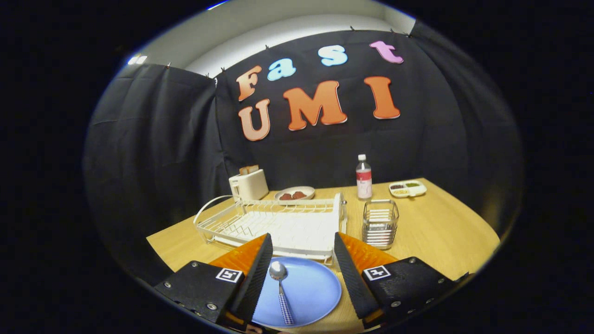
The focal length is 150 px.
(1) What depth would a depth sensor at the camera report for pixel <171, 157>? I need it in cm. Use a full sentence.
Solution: The camera is separated from pixel <171, 157> by 73.7 centimeters.
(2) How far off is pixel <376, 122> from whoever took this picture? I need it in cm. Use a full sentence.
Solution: The scene depth at pixel <376, 122> is 68.1 centimeters.
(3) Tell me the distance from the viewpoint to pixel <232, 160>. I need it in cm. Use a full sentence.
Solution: From the lens, pixel <232, 160> is about 109.3 centimeters away.
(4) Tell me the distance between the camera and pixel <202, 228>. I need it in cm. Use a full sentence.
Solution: In this image, the depth of pixel <202, 228> is roughly 33.0 centimeters.
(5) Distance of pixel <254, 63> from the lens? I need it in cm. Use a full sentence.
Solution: The camera sees pixel <254, 63> at a depth of 83.2 centimeters.
